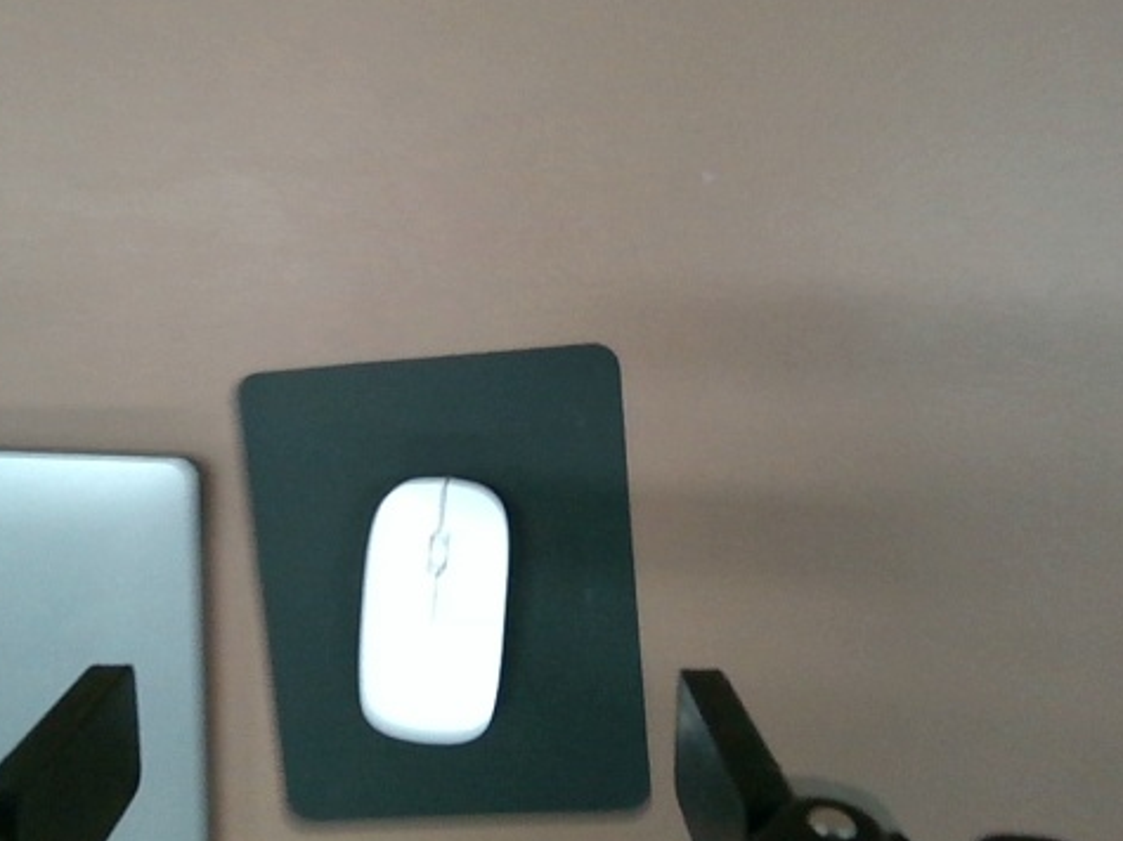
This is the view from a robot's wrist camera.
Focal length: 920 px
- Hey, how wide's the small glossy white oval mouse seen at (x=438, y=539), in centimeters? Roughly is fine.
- About 6 cm.
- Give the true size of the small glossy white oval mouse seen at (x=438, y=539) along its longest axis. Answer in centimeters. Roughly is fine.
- It's 11 cm long.
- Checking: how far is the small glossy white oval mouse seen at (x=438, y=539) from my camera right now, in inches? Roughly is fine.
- It's 14 in away.
